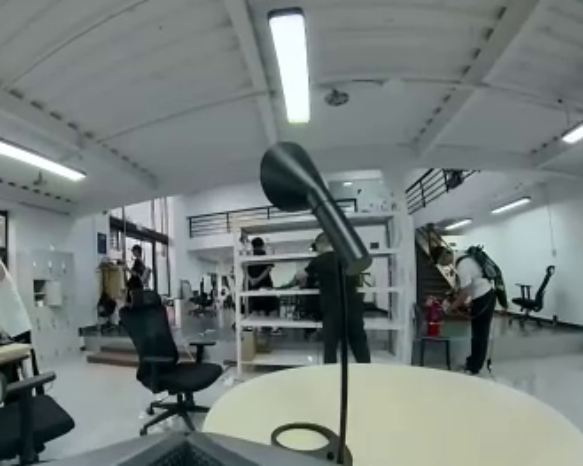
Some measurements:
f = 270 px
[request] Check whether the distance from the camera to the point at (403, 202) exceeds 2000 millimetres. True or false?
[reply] True.
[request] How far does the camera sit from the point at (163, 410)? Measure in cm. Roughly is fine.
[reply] 184
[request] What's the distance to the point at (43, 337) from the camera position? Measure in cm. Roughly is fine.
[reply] 262
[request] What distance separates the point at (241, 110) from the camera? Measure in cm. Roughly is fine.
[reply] 287
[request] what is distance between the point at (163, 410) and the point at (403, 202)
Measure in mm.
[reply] 3557
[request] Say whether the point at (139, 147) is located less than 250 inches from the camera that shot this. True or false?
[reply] True.
